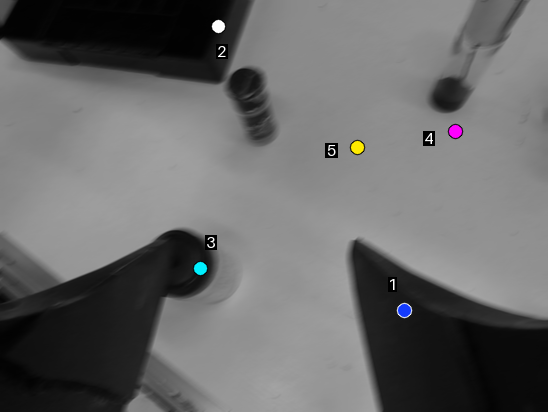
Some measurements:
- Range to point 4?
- 41.3 cm
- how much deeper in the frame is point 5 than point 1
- 33.6 cm
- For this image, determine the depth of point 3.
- 30.0 cm
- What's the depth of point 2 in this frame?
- 45.4 cm
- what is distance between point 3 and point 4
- 34.5 cm
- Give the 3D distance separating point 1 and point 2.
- 47.1 cm
